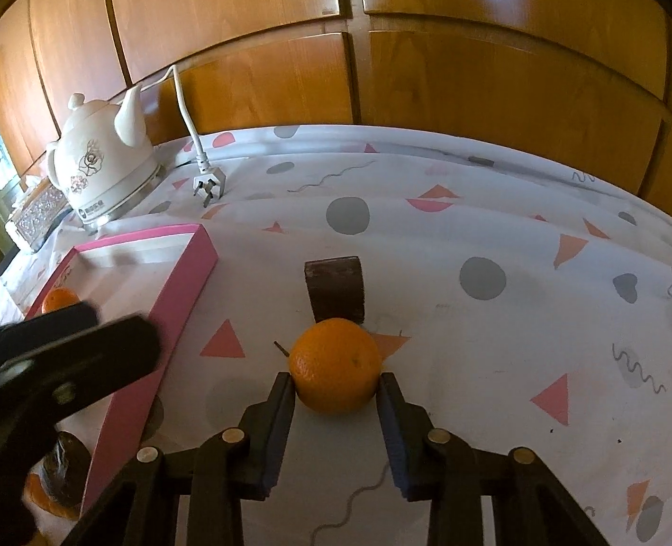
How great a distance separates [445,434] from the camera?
0.07 m

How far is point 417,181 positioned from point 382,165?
0.136 ft

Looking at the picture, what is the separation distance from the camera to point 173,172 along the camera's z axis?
357 mm

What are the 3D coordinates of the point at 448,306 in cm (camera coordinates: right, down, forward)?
(6.4, 1.8, 15.7)

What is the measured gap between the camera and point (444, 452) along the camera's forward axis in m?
0.06

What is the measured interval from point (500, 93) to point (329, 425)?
333 mm

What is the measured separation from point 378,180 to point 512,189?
123mm

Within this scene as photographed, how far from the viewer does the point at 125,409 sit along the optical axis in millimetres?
100

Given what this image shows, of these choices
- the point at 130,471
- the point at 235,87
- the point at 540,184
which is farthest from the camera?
the point at 235,87

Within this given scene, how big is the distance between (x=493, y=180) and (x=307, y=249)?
0.18m

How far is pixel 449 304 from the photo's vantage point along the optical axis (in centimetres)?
15.7

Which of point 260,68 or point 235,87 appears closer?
point 260,68

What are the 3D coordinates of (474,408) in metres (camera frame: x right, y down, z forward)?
(0.066, 0.062, 0.116)

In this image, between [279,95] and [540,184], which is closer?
[540,184]

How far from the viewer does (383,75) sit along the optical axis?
263mm

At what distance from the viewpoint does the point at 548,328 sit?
5.39 inches

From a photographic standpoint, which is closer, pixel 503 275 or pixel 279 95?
pixel 503 275

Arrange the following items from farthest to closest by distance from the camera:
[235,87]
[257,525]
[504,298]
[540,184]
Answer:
[235,87], [540,184], [504,298], [257,525]

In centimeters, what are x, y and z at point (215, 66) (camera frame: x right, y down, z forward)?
(-15.6, -27.8, 29.1)

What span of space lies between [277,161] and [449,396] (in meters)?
0.29

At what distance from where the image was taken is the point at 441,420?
114 millimetres

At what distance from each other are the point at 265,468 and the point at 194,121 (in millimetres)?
453

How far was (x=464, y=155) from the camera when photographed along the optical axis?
0.27 m
